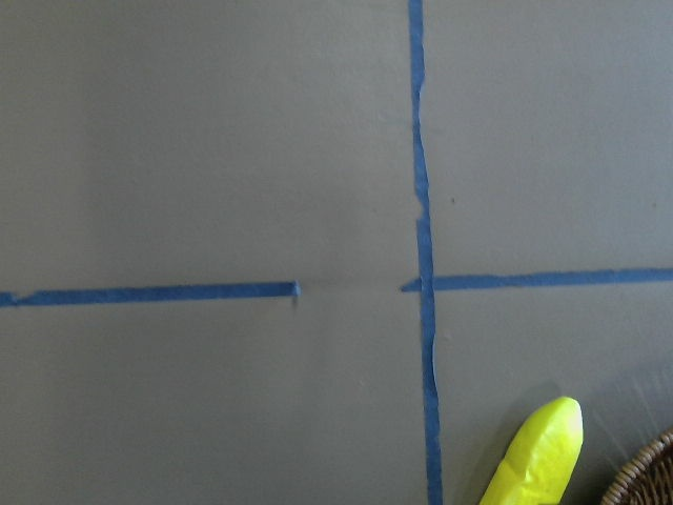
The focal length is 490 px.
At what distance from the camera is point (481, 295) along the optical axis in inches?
13.11

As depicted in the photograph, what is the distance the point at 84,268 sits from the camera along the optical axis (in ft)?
1.05

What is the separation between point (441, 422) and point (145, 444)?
0.19m

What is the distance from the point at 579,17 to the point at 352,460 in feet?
1.16

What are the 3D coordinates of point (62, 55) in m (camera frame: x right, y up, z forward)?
(-0.187, 0.133, 0.329)

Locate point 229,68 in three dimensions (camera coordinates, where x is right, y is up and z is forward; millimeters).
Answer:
(-74, 126, 335)

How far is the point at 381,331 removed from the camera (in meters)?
0.33

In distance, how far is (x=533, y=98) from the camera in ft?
1.14

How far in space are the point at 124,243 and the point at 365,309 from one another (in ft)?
0.54

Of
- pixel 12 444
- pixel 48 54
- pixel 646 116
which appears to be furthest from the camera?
pixel 646 116

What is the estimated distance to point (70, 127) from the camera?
0.33 meters

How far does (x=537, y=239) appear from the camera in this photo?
1.111 ft

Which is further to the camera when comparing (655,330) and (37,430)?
(655,330)

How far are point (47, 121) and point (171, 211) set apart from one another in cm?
10.3

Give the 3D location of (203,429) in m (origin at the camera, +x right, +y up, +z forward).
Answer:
(-0.087, -0.116, 0.315)

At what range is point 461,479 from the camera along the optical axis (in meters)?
0.32

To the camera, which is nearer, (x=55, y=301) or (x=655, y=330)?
(x=55, y=301)

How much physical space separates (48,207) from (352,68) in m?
0.23

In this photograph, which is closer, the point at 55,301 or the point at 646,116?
the point at 55,301

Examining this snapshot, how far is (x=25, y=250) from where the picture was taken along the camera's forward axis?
31.7cm

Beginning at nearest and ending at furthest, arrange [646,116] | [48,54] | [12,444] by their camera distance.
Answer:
[12,444]
[48,54]
[646,116]

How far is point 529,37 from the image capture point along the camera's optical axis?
0.35m

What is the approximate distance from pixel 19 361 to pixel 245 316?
0.15 m
